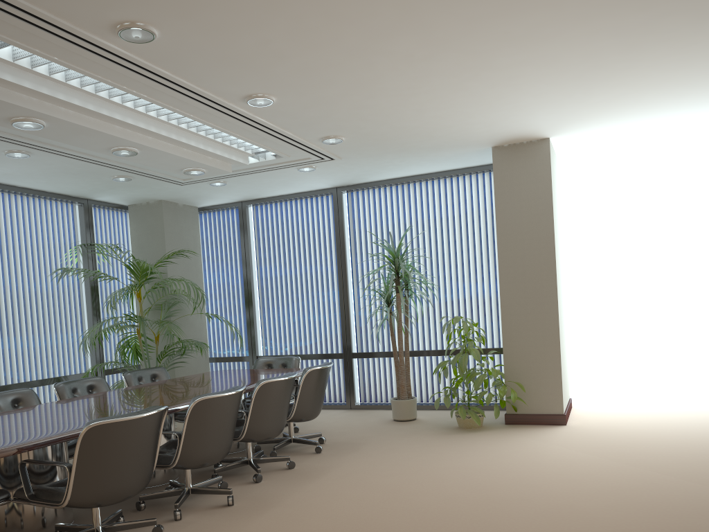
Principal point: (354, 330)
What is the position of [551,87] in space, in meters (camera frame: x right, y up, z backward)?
(1.57, 1.94, -4.86)

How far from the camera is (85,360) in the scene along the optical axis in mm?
8050

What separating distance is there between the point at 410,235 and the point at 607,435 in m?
3.57

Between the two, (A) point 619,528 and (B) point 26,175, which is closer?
(A) point 619,528

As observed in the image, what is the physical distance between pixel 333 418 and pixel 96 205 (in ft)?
13.9

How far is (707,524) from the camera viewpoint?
357 cm

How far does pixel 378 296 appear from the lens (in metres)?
7.46

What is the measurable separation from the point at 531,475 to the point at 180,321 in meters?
5.58

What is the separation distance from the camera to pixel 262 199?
28.7ft

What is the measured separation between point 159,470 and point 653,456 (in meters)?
4.13

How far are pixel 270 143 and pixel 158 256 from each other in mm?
3263

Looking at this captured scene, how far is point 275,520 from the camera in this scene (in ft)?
13.5

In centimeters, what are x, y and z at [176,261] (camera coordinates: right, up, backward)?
(-251, 98, -860)

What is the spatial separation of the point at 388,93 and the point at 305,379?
2.63m

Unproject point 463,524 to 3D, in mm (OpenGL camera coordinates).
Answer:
(683, -1208, -3822)

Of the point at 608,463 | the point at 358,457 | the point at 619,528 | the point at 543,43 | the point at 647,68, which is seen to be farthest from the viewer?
the point at 358,457

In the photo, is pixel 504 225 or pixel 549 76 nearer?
pixel 549 76

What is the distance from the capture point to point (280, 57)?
13.0ft

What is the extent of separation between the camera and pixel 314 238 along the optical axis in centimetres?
863

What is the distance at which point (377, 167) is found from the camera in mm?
7291

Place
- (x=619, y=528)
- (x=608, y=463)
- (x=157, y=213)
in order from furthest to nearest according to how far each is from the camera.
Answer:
(x=157, y=213) > (x=608, y=463) > (x=619, y=528)

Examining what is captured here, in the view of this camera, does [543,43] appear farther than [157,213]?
No

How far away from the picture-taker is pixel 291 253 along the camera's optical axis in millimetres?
8758
